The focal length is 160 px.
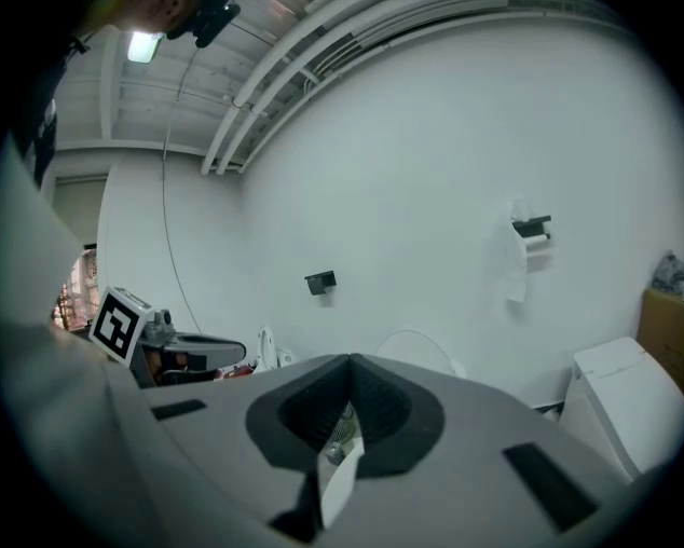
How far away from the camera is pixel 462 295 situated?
2.138 feet

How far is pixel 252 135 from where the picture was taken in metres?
1.569

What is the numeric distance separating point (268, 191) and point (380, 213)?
1196 millimetres

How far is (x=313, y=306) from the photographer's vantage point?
1237 mm

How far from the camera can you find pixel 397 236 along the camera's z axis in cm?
80.0

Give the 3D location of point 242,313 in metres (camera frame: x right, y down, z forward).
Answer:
(-1.099, 0.432, 1.614)

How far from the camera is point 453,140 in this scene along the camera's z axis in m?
0.548

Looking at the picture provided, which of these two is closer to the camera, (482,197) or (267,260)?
(482,197)

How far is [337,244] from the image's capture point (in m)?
1.026

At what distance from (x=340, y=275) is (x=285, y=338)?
99.3 cm

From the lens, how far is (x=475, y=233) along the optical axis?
1.920 ft

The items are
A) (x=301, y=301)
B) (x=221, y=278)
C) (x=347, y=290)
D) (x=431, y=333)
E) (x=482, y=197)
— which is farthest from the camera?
(x=221, y=278)

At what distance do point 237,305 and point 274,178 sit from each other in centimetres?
136.0

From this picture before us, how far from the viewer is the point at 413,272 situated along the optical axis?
0.777 m

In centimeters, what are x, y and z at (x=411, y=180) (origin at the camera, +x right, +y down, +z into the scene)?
(34.5, -46.8, 70.9)

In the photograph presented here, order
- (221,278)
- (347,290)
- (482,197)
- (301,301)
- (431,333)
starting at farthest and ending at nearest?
(221,278), (301,301), (347,290), (431,333), (482,197)

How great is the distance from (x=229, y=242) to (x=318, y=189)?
1.298 m

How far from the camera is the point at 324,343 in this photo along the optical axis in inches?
48.30

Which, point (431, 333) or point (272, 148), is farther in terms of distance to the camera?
point (272, 148)

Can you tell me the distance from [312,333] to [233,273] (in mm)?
1133

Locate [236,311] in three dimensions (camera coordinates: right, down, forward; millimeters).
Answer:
(-1139, 402, 1573)

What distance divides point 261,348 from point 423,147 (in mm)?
1729
